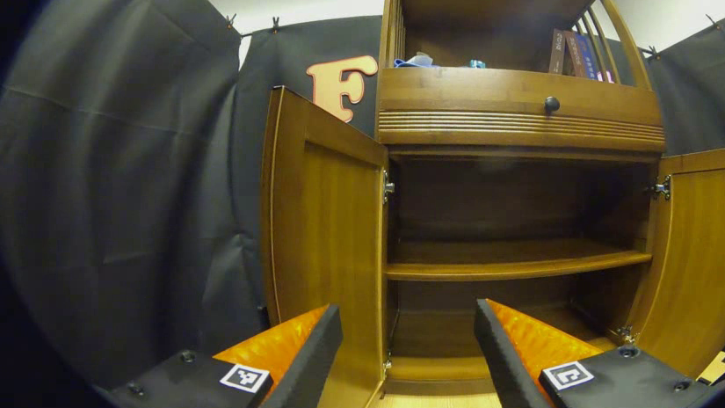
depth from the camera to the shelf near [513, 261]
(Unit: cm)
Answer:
47.1
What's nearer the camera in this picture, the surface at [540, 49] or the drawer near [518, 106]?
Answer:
drawer near [518, 106]
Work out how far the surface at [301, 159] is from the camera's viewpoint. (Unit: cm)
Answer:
20.8
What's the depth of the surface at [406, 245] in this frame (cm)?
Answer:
66.7
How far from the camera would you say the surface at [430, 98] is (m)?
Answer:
0.405
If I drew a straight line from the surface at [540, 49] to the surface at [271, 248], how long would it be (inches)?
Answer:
36.2
